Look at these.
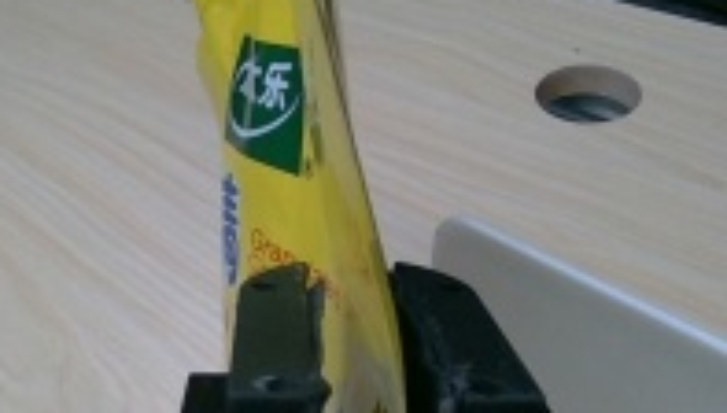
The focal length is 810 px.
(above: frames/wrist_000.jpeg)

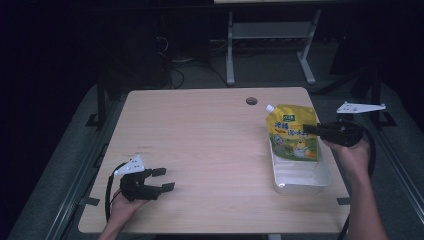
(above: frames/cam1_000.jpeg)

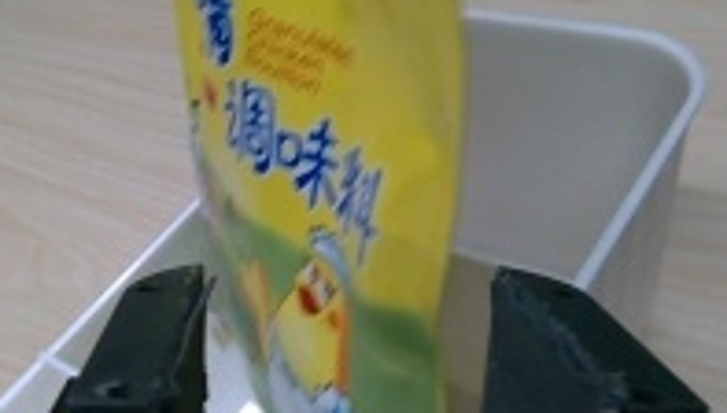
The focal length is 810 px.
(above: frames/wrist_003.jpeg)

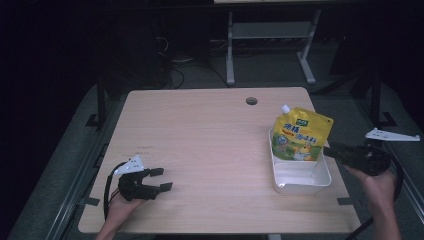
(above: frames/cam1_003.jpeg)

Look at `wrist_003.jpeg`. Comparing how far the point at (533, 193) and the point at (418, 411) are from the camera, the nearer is the point at (418, 411).
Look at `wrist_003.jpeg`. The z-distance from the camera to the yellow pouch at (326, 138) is 6.0 inches.
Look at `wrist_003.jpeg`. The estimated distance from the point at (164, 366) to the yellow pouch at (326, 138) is 3.2 inches.
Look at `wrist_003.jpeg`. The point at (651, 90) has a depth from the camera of 8.8 inches.
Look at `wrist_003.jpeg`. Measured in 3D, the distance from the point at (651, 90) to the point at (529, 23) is 1.5 inches.
